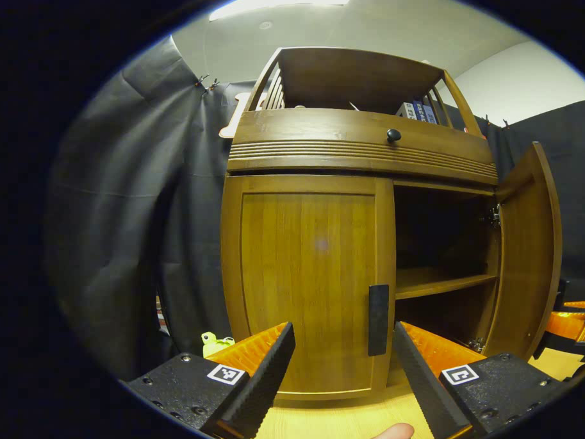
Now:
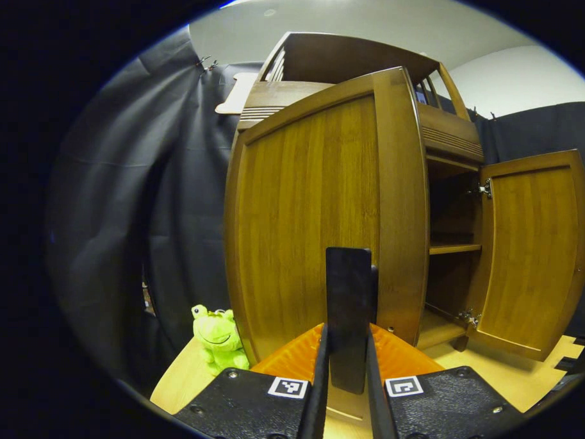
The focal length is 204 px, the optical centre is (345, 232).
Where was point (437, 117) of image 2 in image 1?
[443, 137]
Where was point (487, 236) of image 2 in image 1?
[497, 266]
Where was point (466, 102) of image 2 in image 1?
[477, 112]
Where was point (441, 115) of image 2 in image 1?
[447, 133]
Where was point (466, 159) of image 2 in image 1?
[477, 183]
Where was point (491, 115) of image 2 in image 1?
[503, 123]
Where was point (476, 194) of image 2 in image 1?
[490, 221]
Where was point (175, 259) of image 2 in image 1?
[187, 284]
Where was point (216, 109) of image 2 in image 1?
[220, 133]
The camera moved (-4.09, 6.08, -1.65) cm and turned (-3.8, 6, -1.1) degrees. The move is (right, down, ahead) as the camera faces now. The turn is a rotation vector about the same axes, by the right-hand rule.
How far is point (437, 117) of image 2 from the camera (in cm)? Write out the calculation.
In image 1: (443, 137)
Lens distortion: too large to triangulate
Estimated depth ≈ 38.2 cm
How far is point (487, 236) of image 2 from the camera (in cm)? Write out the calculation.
In image 1: (497, 266)
Lens distortion: too large to triangulate
Estimated depth ≈ 42.0 cm
